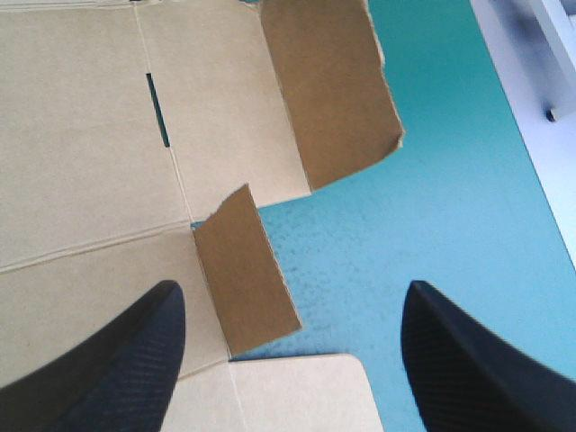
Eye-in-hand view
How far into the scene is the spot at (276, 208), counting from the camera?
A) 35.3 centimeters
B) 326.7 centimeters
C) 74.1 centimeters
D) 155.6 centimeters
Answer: A
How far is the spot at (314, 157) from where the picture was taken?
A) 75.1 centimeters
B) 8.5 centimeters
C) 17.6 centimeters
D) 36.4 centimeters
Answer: D
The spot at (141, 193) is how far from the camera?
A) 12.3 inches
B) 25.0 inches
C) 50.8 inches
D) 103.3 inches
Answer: A
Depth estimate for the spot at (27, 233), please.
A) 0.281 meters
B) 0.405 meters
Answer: A
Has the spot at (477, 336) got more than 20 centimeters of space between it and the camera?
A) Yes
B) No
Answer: B
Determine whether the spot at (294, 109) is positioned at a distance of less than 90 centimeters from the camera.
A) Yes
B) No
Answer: A
